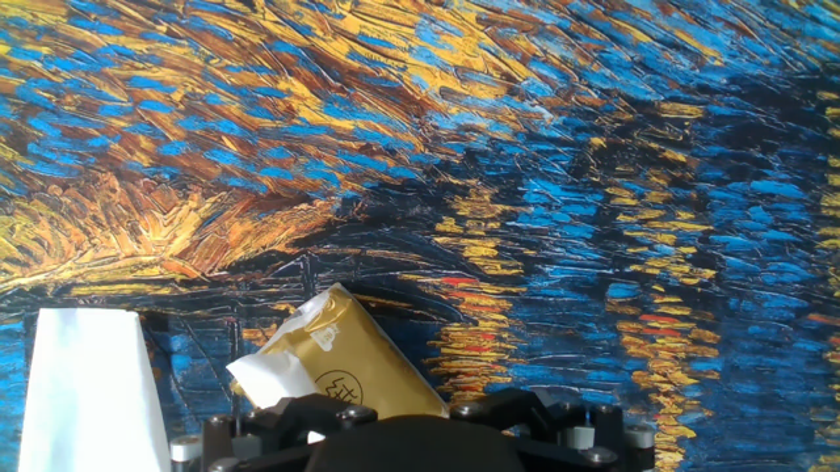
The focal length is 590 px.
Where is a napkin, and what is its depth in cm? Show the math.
Location: (95, 430)
Opposite edges: (28, 390), (155, 390)
Apparent size = 155 - 28 = 127 px
Actual size ≈ 8.8 cm
Distance = focal length * actual size / apparent size = 590 * 8.8 / 127 = 40.9 cm
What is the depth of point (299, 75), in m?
0.42
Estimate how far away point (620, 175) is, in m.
0.42
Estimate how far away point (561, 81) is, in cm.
42.1
